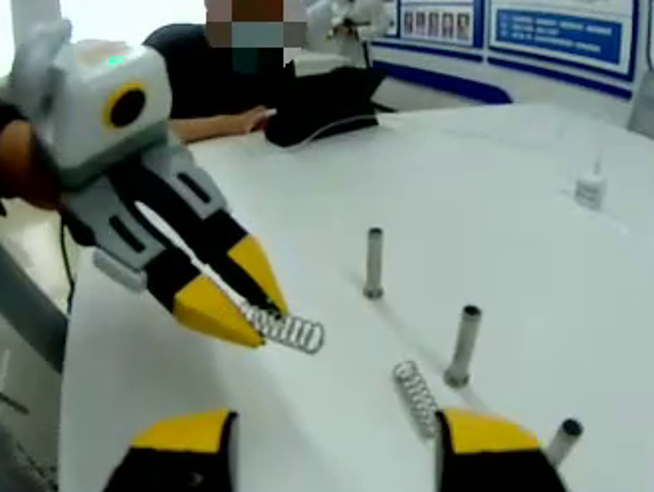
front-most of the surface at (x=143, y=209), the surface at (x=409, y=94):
The surface at (x=143, y=209).
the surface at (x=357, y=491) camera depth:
18.7cm.
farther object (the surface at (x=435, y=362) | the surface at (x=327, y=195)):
The surface at (x=327, y=195).
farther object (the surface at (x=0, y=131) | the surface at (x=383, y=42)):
The surface at (x=383, y=42).
